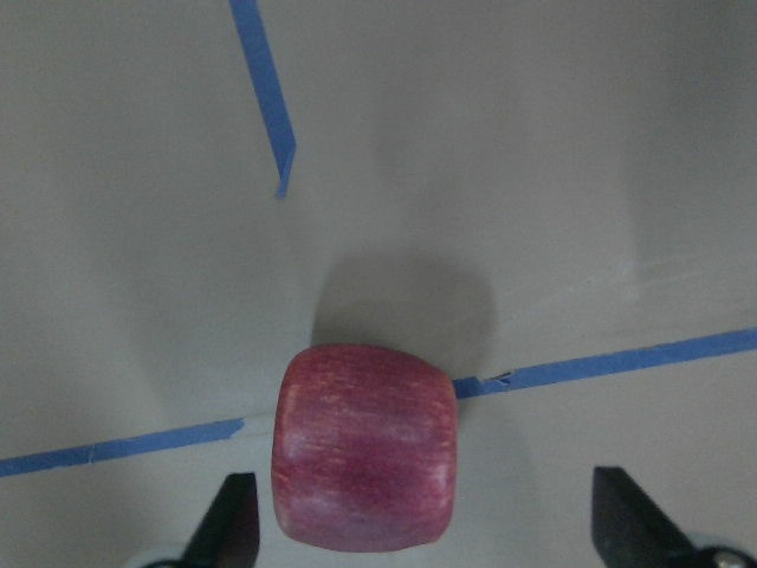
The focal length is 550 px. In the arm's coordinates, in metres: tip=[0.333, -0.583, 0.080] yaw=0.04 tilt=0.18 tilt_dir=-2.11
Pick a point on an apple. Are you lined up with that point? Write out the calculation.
Apple: at (363, 466)
Spot straight below the gripper: (423, 431)
Error right in the picture ~ -0.020 m
Error up in the picture ~ -0.011 m
Picture right, in the arm's axes = (cos(yaw), sin(yaw)) = (cos(0.04), sin(0.04)) = (0.999, 0.040)
Picture up, in the arm's axes = (-sin(yaw), cos(yaw)) = (-0.040, 0.999)
Move = error right * picture right + error up * picture up = -0.020 * (0.999, 0.040) + (-0.011) * (-0.040, 0.999) = (-0.020, -0.012) m
Target = tip + move = (0.333, -0.583) + (-0.020, -0.012) = (0.313, -0.595) m
Length of the move = sqrt((-0.020)**2 + (-0.012)**2) = 0.023 m
Lined up (within 0.02 m)? 0.023 >= 0.02, so no
